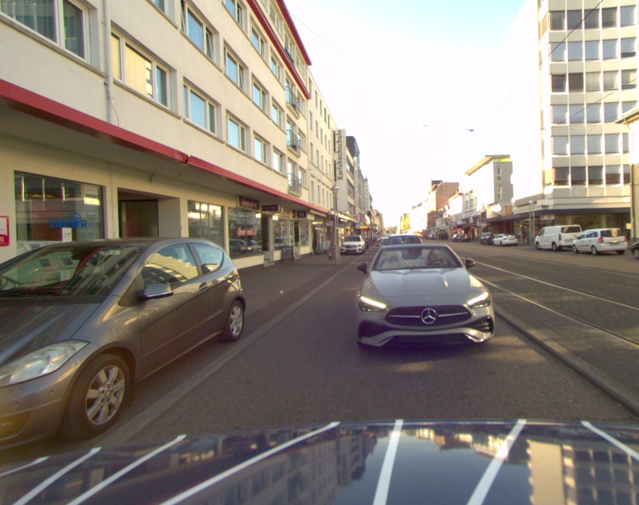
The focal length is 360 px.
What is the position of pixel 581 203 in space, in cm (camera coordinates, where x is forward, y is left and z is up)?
(3202, -2675, 493)

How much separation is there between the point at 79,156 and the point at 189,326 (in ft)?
18.2

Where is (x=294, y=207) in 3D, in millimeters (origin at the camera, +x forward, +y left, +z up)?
(22484, 1233, 2713)

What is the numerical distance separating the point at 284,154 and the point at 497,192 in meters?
41.6

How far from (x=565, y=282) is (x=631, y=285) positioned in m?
1.65

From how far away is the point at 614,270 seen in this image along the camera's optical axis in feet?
40.7

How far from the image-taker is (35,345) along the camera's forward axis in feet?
10.9

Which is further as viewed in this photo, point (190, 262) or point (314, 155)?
point (314, 155)

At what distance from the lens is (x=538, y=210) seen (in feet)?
106

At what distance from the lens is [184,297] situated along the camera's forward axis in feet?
15.5

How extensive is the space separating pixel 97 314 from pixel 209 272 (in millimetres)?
1915

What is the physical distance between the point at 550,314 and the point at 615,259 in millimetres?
15786

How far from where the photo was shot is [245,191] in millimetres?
14516

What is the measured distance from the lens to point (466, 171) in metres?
71.7

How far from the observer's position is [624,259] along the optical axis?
16192 mm

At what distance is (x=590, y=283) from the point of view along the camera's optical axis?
9.32 m

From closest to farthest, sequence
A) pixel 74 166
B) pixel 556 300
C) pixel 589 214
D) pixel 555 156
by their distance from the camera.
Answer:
pixel 556 300
pixel 74 166
pixel 555 156
pixel 589 214

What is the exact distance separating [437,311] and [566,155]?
38.1 metres

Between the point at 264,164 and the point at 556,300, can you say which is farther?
the point at 264,164

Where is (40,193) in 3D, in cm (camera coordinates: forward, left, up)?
(986, 610, 137)

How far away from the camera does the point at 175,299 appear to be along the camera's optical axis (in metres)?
4.53

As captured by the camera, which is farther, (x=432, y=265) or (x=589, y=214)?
(x=589, y=214)

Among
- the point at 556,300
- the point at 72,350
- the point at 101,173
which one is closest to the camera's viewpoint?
the point at 72,350
